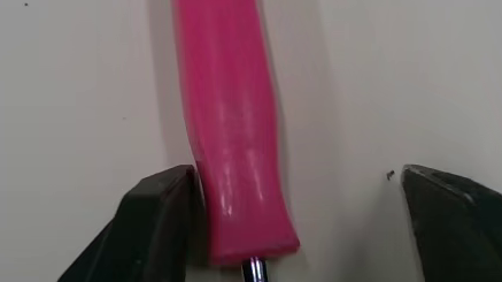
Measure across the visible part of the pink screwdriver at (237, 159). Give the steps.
Actual span ~ 1.7 cm
Edges: (198, 167), (277, 153)
Span in the image = sqrt((277 - 198)**2 + (167 - 153)**2) = 80 px
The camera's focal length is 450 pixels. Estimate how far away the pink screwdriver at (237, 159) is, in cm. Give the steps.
Distance from the camera = focal length * actual span / span in the image = 450 * 1.7 / 80 = 9.6 cm
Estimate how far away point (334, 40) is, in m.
0.118
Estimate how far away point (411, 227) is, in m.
0.099
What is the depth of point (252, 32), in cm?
10.0
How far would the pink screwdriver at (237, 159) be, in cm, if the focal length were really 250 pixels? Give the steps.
Distance from the camera = focal length * actual span / span in the image = 250 * 1.7 / 80 = 5.3 cm
